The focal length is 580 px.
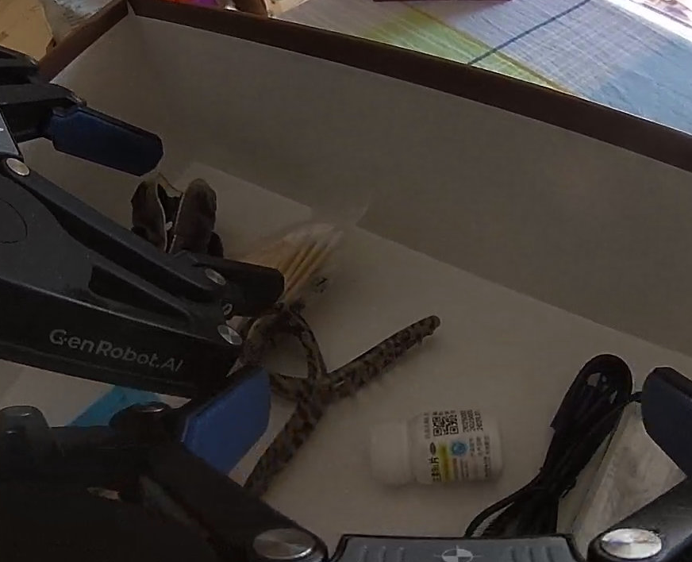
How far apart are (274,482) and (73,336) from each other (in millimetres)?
140

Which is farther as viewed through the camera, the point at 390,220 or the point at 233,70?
the point at 390,220

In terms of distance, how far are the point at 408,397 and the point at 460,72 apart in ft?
0.434

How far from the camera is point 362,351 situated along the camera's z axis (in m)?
0.258

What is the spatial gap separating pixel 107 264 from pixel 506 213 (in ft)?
0.484

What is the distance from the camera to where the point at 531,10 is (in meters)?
0.381

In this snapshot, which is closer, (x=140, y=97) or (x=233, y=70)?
(x=233, y=70)

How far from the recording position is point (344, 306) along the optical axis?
0.273 metres

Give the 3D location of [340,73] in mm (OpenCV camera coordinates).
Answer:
(-4, -75, 207)

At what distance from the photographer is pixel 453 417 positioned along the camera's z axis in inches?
8.51

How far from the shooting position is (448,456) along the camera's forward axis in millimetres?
207

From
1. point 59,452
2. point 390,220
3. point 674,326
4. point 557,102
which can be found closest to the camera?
point 59,452

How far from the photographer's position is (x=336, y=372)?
238 mm

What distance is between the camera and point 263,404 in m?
0.152

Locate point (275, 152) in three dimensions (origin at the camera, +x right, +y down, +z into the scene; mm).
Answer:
(-35, -61, 280)

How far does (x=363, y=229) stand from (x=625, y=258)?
0.133 meters

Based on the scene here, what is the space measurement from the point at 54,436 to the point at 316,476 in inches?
6.19

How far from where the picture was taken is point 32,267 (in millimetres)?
108

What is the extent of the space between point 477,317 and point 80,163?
20.7 cm

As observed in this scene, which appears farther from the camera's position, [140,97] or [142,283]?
[140,97]

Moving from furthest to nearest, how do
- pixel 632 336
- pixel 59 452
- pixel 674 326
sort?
1. pixel 632 336
2. pixel 674 326
3. pixel 59 452

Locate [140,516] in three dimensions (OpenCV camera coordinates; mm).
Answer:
(-26, 28, 65)

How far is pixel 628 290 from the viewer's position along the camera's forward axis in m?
0.213
